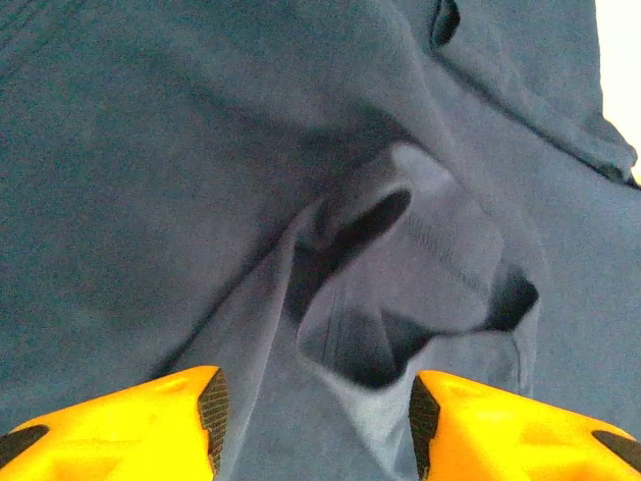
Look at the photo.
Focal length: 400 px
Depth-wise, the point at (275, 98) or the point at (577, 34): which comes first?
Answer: point at (275, 98)
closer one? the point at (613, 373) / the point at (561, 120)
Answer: point at (561, 120)
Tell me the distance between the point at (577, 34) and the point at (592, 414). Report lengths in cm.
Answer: 21.2
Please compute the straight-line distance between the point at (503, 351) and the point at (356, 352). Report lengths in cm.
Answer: 8.6
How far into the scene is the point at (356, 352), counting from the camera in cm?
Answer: 15.1
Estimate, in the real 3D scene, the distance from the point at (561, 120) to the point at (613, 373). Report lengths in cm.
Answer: 16.3
